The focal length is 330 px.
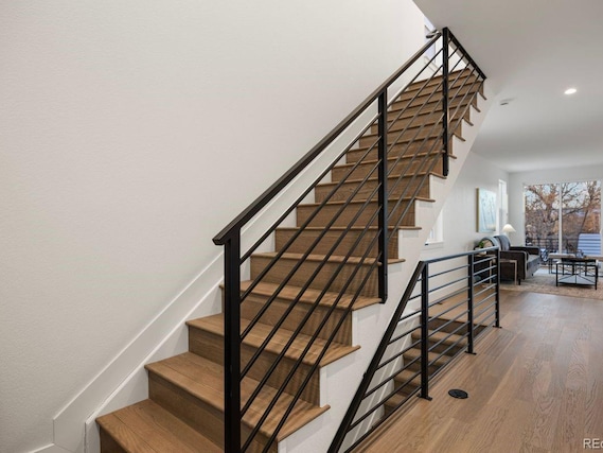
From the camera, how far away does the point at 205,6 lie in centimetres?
216

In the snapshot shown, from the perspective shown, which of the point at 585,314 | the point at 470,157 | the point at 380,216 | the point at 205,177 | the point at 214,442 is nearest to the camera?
the point at 214,442

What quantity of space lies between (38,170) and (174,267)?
2.71ft

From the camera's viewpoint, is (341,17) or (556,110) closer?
(341,17)

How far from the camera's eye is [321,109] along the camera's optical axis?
3.02m

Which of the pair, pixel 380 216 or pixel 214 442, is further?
pixel 380 216

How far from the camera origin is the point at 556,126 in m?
5.33

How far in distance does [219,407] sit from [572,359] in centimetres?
313

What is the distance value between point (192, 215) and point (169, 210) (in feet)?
0.50

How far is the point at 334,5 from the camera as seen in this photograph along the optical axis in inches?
123

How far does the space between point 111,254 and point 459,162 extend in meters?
2.56

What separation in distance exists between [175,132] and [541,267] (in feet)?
36.2

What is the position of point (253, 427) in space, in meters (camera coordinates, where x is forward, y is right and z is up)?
(1.30, -0.18, -0.78)

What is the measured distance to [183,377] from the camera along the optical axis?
1.73m

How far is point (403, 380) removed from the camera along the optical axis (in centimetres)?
344

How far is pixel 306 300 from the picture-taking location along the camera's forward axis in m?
1.79

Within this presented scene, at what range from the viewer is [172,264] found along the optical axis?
6.71 feet

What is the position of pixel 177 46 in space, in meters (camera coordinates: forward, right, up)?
(2.03, -0.74, 1.09)

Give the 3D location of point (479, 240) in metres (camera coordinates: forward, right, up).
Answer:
(7.22, 3.95, -0.31)

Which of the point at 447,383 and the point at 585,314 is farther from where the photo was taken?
the point at 585,314

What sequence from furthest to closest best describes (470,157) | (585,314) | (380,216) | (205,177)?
1. (470,157)
2. (585,314)
3. (205,177)
4. (380,216)

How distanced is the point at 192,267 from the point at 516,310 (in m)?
4.64

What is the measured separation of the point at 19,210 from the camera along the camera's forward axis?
1.52 meters
